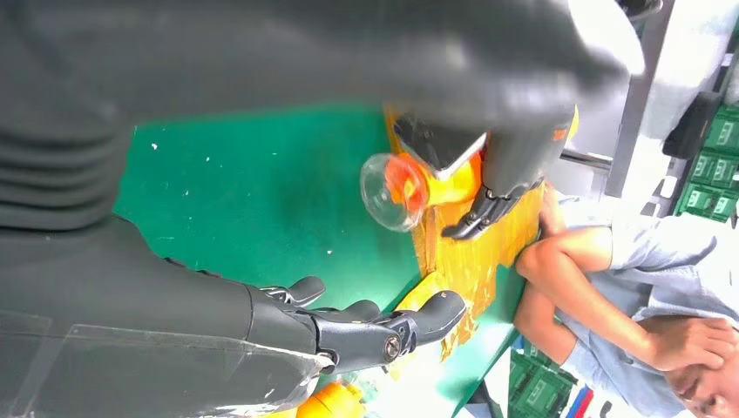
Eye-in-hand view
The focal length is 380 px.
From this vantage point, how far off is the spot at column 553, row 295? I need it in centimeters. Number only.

65.5

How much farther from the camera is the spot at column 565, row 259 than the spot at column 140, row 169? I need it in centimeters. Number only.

42.8

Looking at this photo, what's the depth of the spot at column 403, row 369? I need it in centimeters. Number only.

52.1

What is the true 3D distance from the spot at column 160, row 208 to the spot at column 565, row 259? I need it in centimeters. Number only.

63.1

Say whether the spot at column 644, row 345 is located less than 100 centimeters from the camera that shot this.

Yes

